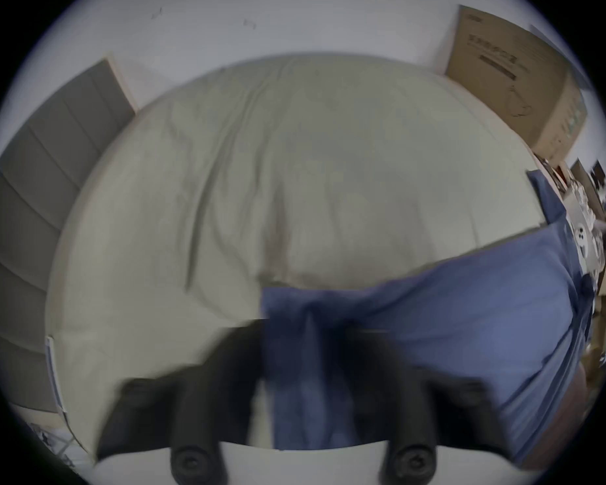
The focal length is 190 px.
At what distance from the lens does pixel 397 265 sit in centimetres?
12.5

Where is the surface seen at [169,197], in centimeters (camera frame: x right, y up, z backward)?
(-15.8, 5.3, -18.0)

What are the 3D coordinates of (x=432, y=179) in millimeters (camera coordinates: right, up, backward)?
(137, 67, -159)

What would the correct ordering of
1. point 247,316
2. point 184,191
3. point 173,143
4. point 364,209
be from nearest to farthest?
point 247,316 → point 364,209 → point 184,191 → point 173,143

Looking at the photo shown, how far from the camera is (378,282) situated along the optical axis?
12.1 centimetres

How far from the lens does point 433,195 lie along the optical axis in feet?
0.491

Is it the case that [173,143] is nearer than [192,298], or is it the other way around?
[192,298]

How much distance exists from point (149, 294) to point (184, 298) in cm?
4.7

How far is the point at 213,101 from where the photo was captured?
1.050 ft

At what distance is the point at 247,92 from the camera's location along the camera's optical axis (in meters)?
0.315

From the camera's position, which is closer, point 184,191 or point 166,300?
point 166,300

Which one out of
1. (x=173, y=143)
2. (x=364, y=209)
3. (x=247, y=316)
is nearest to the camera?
(x=247, y=316)

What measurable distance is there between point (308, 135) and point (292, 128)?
3.0 cm

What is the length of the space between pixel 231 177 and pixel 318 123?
13.4 centimetres

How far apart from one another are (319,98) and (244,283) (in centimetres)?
31.4

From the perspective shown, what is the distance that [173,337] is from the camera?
11.4 cm

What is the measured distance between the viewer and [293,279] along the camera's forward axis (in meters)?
0.128

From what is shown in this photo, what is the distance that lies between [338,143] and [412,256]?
0.144 metres

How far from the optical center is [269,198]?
0.160m

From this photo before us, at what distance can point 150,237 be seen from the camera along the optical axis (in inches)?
6.25

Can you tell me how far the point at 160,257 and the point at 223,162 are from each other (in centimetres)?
12.7

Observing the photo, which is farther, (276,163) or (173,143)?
(173,143)

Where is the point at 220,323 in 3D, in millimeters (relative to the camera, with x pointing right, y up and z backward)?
(-60, -58, -118)
